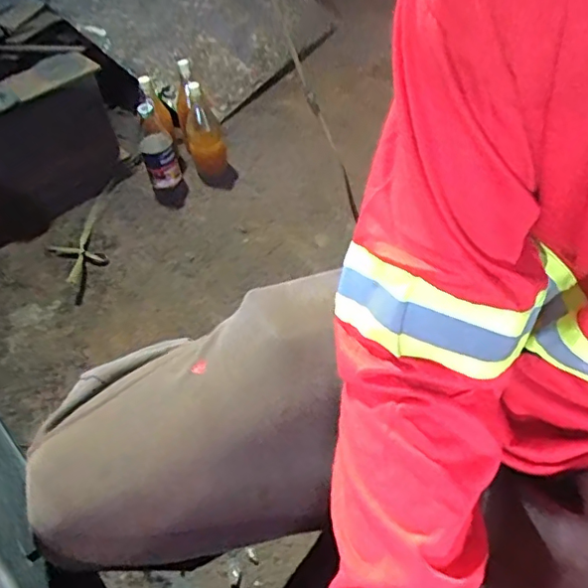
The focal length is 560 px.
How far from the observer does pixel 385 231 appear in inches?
12.47

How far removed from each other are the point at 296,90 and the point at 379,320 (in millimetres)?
1117

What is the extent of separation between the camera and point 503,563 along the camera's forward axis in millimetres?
350

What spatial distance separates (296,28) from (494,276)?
130.7cm

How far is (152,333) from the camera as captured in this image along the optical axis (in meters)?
0.90

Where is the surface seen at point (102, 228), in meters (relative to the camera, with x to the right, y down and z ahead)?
(-0.360, -0.123, 1.050)

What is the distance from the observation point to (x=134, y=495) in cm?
37.9

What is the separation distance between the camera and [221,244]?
100.1cm

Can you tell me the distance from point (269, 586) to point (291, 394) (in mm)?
340

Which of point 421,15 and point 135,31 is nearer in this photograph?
point 421,15

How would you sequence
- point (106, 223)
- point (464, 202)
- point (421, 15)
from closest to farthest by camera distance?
point (421, 15), point (464, 202), point (106, 223)

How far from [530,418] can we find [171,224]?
0.79m

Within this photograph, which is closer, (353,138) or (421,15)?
(421,15)

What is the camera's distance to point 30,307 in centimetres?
93.0

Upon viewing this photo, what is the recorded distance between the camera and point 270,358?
1.342ft

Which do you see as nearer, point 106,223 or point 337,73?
point 106,223

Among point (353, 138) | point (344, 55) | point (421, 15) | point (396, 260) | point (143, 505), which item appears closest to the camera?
point (421, 15)

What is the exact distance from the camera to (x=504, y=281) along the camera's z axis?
0.29m

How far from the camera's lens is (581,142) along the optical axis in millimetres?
233

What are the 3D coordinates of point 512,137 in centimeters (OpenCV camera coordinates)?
(9.8, -7.0, 25.0)

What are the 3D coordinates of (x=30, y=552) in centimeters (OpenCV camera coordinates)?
(-21.3, 20.9, 45.0)

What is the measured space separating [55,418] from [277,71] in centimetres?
113.5

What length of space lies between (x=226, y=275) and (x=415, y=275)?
0.69m
